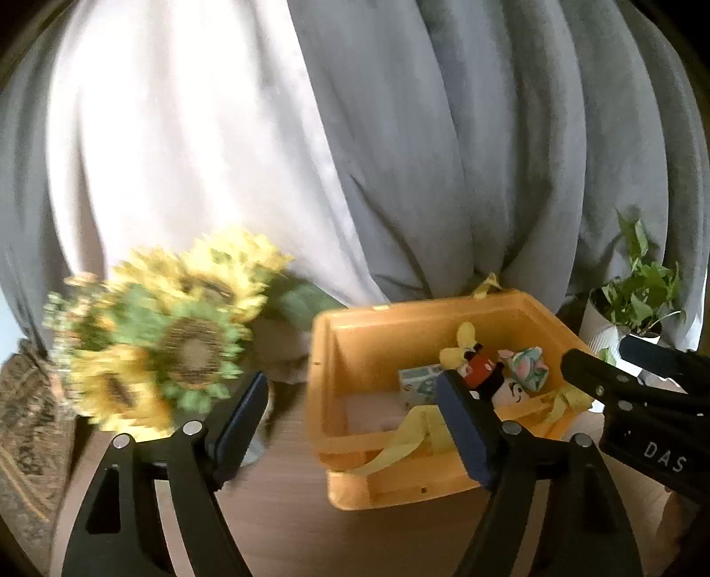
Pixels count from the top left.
Which sits further from the lens, the point at [521, 335] or the point at [443, 428]?
The point at [521, 335].

Next: the point at [154, 199] or the point at [456, 337], which is closer to the camera?
The point at [154, 199].

depth of the point at [272, 252]
24.2 cm.

What's the distance from my viewpoint to the point at [503, 185]?
28.6 cm.

